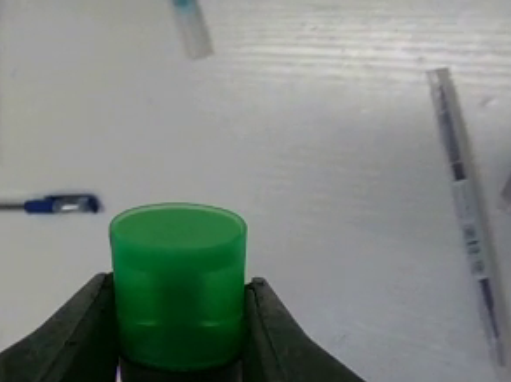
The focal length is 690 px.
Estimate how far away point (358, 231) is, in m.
0.361
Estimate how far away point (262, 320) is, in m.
0.115
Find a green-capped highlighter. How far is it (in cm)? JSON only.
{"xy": [178, 253], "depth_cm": 12.4}
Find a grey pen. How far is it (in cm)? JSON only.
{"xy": [449, 121], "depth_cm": 32.4}
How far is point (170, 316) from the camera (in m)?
0.130
